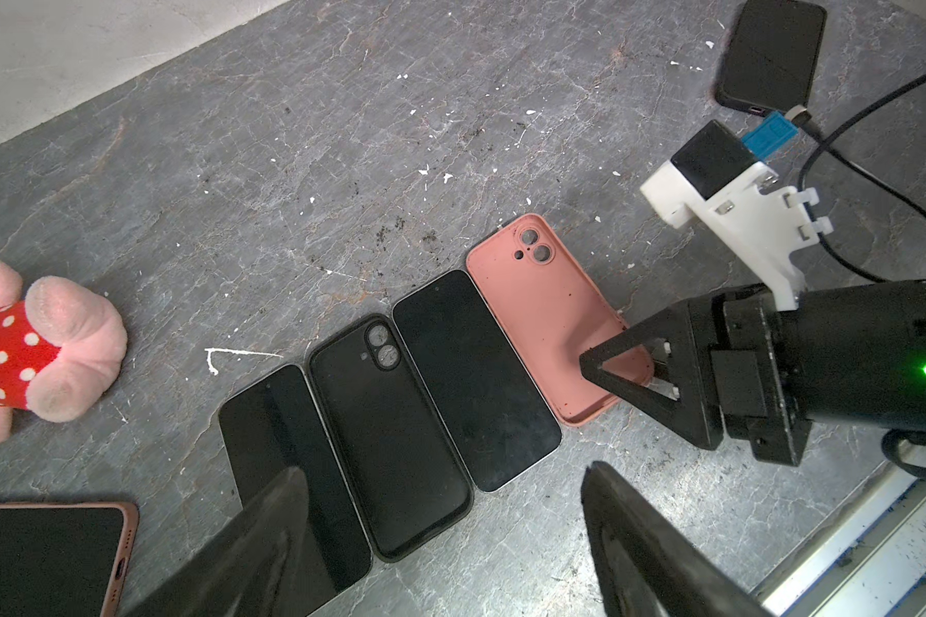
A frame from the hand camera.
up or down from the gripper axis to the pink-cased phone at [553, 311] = down
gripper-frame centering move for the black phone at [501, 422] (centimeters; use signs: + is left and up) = (-4.2, -10.3)
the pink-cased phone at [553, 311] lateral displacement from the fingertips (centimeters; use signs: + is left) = -8.8
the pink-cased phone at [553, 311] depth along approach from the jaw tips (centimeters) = 18.0
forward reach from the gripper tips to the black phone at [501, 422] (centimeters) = 12.3
